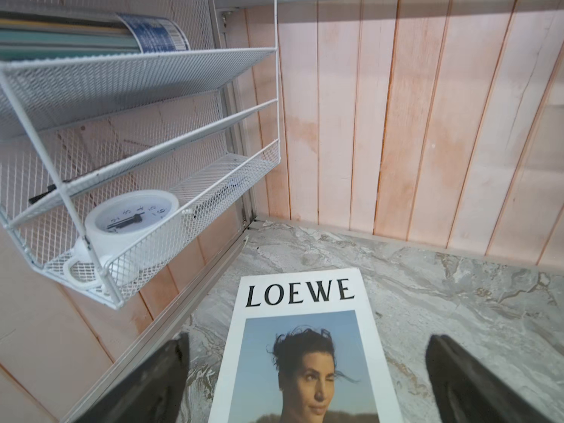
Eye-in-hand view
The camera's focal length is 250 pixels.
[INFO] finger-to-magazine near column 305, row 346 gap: 0.202m
